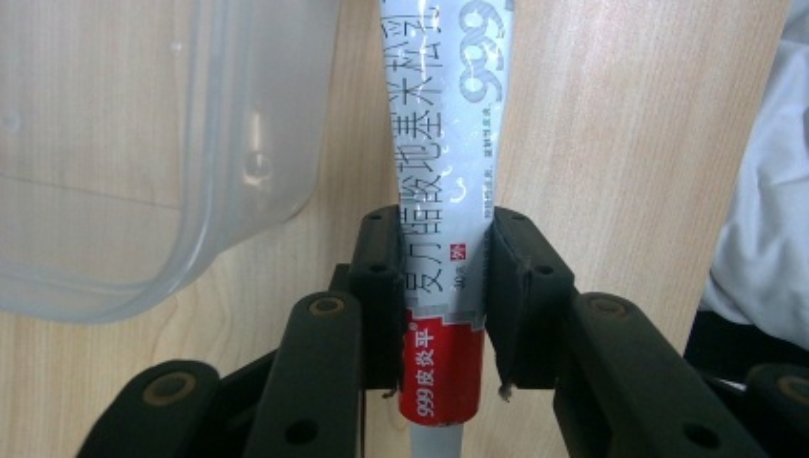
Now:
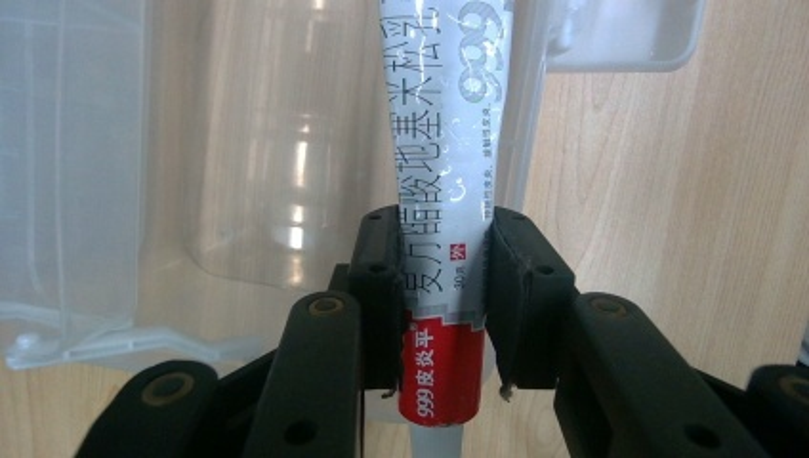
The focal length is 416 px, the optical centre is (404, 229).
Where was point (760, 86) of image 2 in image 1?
out of view
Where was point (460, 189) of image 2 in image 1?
moved
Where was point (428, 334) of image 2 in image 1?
moved
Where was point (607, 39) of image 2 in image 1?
out of view
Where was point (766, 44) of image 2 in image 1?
out of view
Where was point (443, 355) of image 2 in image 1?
moved
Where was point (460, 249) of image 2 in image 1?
moved
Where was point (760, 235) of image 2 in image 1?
[664, 144]
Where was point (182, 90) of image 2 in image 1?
out of view
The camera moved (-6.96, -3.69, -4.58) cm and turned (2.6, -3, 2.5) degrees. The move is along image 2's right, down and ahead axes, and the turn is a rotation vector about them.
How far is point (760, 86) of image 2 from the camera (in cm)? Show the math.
Same point in image 1: out of view, so can't triangulate
Estimated depth ≈ 20.8 cm
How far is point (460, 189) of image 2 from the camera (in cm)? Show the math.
Same point in image 1: it moved, so can't triangulate
Estimated depth ≈ 8.0 cm
